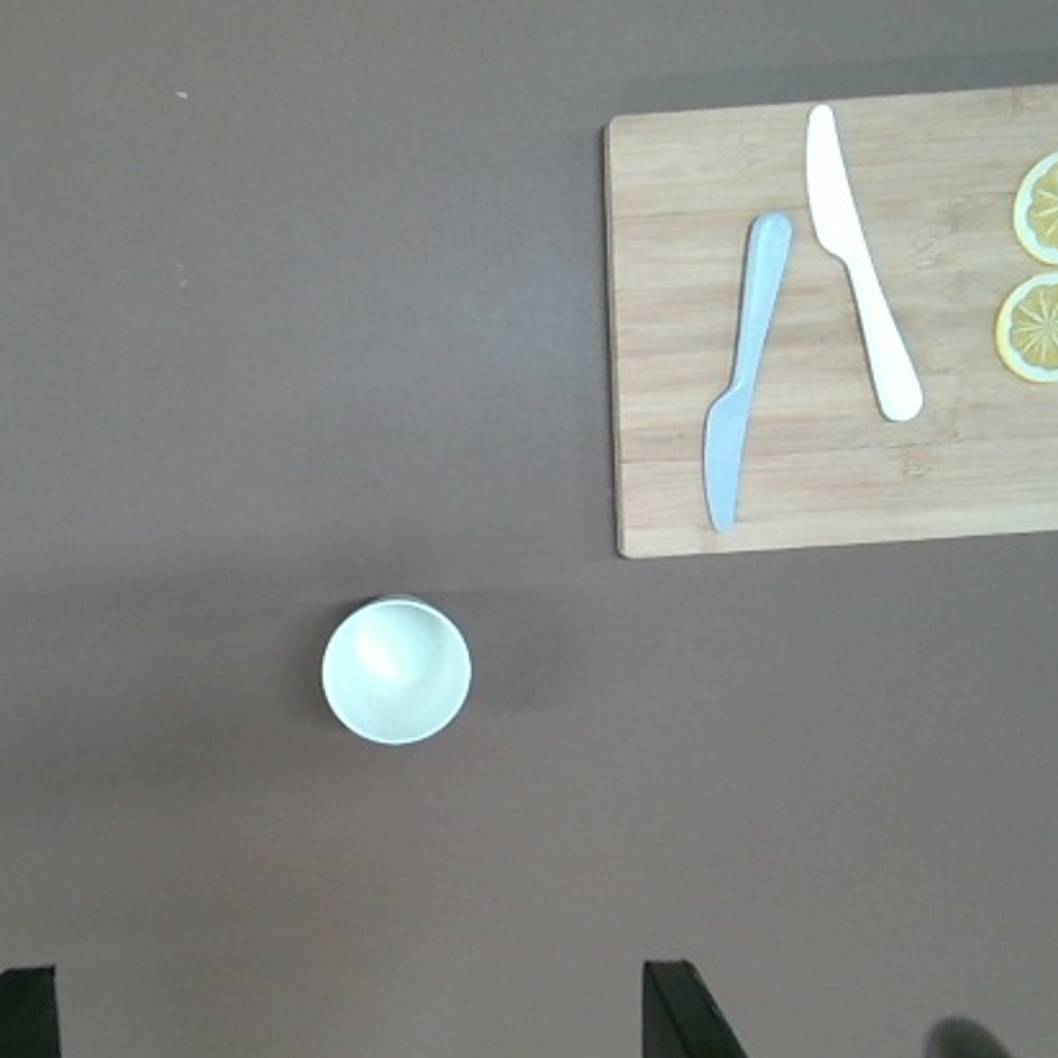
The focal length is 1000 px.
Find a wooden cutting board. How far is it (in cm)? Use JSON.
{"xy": [946, 475], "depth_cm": 56.6}
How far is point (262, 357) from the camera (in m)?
0.564
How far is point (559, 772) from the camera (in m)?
0.610
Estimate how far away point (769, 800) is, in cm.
61.3
